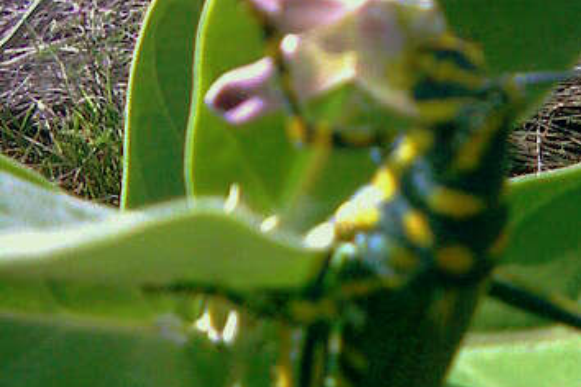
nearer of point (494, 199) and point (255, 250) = point (255, 250)
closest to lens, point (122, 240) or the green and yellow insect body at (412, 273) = point (122, 240)
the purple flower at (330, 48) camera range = 17.1 cm
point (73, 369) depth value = 19.2 cm
